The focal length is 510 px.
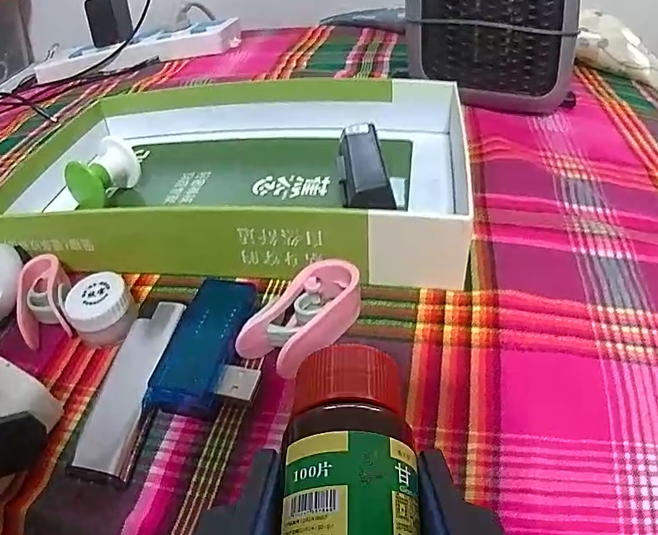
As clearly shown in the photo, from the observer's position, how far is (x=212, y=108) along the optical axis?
313 millimetres

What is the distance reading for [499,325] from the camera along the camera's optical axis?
180mm

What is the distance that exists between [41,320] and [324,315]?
0.122 metres

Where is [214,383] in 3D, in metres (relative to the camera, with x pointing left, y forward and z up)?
(0.036, 0.154, -0.036)

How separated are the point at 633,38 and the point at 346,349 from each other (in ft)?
1.713

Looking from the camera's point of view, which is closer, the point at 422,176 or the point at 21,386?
the point at 21,386

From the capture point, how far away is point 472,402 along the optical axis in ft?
0.509

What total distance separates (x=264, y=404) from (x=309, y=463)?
65 millimetres

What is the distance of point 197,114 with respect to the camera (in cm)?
31.8

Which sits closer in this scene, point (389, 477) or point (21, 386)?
point (389, 477)

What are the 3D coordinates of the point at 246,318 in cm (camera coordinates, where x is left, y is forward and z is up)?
(2.9, 17.8, -1.8)

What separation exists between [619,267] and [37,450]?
0.240m

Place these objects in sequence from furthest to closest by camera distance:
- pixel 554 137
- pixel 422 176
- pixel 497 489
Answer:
pixel 554 137
pixel 422 176
pixel 497 489

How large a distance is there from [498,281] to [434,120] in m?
0.137

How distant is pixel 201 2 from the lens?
0.659 metres

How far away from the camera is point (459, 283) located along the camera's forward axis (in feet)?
0.631

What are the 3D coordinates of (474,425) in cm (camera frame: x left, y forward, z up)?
(-4.6, 14.9, -4.8)

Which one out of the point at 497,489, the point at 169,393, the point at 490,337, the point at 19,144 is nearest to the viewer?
the point at 497,489

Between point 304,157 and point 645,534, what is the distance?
24.5 centimetres

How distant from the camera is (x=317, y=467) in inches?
3.80

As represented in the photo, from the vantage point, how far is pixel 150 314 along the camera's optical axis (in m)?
0.190

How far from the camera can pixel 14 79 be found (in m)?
0.639

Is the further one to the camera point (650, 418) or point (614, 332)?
point (614, 332)
